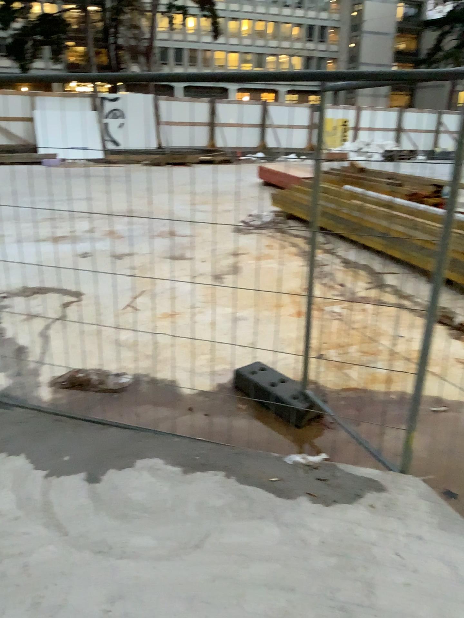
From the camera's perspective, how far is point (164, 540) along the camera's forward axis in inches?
77.6

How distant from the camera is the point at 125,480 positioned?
2.32 meters

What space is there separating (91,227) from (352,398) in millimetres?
2041

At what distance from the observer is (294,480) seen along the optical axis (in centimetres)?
231

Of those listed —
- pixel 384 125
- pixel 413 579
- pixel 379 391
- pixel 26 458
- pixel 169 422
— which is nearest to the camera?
pixel 413 579

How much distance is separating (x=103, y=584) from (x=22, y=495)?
2.16 feet

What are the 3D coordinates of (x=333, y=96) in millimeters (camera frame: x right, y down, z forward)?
(525, -1055, 2627)

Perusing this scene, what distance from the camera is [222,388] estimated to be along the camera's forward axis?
3.58m

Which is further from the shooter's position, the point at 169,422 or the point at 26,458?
the point at 169,422

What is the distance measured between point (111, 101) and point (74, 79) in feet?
0.63

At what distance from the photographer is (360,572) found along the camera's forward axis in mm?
1813

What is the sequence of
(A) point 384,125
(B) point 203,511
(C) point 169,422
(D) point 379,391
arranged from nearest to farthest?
(A) point 384,125 < (B) point 203,511 < (C) point 169,422 < (D) point 379,391

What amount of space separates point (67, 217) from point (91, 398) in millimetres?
1260

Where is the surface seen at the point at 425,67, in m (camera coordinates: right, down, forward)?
(0.71, -0.86, 1.87)

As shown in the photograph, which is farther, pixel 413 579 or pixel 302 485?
pixel 302 485

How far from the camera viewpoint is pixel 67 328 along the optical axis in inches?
161

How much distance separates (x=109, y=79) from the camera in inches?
90.7

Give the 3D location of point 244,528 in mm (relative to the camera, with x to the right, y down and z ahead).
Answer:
(52, 895, 2025)

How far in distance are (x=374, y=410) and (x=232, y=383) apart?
96cm

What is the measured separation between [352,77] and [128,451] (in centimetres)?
203

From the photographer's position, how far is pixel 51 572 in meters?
1.84

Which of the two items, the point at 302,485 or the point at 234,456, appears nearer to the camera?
the point at 302,485

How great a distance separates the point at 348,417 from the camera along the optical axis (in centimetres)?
322
